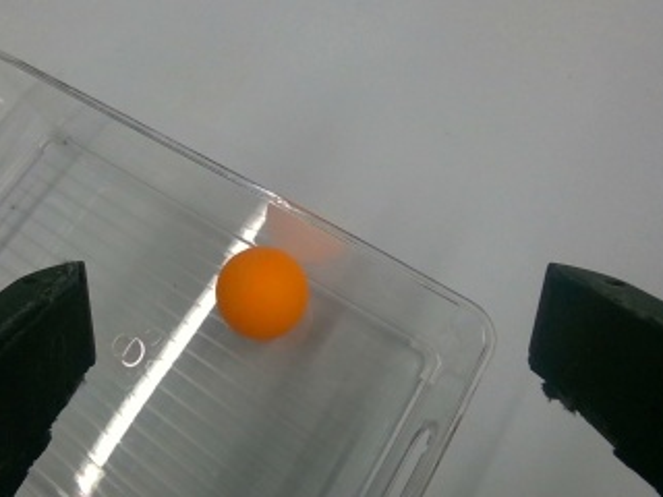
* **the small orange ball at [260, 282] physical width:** 3.8 cm
